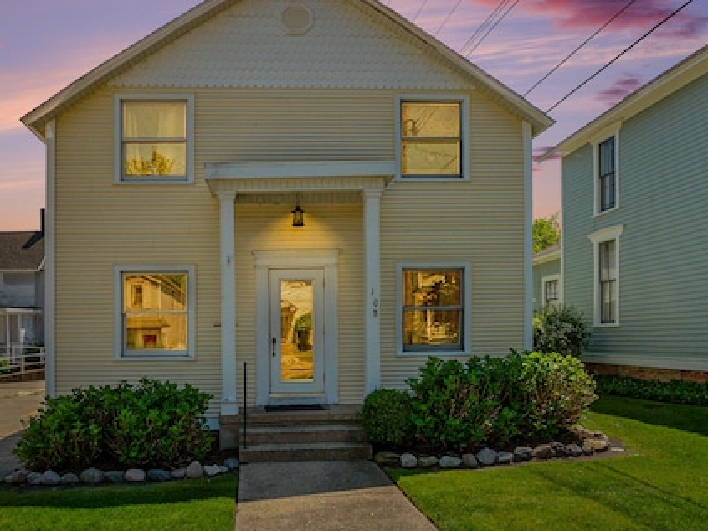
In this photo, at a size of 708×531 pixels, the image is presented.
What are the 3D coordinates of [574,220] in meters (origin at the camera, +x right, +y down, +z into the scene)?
(6.71, -1.36, 19.90)

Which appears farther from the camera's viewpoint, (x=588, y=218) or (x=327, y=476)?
(x=588, y=218)

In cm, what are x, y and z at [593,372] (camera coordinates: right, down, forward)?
(678, 307, 1844)

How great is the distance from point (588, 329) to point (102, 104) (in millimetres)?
14152

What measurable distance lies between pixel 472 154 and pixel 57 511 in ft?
26.9

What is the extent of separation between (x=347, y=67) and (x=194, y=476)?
6973 mm

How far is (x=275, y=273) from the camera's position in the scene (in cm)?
1033

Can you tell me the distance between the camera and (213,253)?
10.2 metres

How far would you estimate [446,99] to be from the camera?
1101 cm

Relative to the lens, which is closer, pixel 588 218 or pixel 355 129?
pixel 355 129

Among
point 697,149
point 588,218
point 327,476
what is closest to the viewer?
point 327,476

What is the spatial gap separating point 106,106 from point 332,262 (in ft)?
14.8

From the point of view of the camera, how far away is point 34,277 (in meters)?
32.9

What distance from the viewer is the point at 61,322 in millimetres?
9749

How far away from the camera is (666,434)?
9.72 metres

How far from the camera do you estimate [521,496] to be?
21.7ft

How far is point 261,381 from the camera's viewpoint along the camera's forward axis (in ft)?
33.5

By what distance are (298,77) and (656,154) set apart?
32.7 feet

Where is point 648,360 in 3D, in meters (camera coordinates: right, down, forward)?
(7.18, 2.35, 15.99)

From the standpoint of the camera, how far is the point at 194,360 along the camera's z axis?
9.99m

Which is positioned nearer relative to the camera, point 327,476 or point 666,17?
point 327,476

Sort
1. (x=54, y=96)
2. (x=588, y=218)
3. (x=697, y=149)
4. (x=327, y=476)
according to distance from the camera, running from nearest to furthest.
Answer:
(x=327, y=476)
(x=54, y=96)
(x=697, y=149)
(x=588, y=218)

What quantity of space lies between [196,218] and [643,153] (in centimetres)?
1196
